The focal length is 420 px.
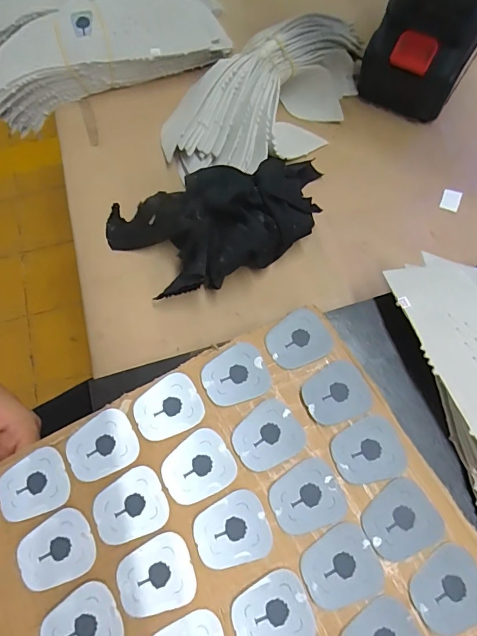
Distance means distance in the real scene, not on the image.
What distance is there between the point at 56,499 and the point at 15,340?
100.7cm

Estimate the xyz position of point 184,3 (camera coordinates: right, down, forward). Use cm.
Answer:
(-4.6, -27.2, 36.4)

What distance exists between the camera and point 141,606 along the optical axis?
21.2 centimetres

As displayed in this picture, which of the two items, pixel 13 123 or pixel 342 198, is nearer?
pixel 342 198

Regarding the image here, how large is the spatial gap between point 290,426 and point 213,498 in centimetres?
5.8

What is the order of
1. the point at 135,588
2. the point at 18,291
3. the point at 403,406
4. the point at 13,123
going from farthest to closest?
the point at 18,291 > the point at 13,123 > the point at 403,406 > the point at 135,588

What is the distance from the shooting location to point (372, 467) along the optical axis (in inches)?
9.15

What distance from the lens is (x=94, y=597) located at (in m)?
0.215

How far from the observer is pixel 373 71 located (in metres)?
0.342

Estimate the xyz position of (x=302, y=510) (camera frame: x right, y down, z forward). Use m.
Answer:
(0.035, 0.103, 0.226)

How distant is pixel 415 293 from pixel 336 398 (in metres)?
0.078

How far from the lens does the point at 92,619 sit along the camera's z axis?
0.212 metres

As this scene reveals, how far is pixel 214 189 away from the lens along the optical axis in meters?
0.269

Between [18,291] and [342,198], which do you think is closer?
[342,198]

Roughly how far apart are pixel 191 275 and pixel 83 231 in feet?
0.351

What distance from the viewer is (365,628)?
206 millimetres

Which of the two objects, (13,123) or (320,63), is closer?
(320,63)

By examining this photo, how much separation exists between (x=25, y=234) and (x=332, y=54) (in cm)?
108.3

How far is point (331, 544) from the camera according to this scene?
8.61 inches

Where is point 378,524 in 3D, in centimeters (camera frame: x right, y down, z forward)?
(7.4, 10.9, 22.2)

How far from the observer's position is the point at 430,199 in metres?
0.332

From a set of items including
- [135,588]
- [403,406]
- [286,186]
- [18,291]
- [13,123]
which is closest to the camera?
[135,588]

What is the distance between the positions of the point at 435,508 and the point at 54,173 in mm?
1369
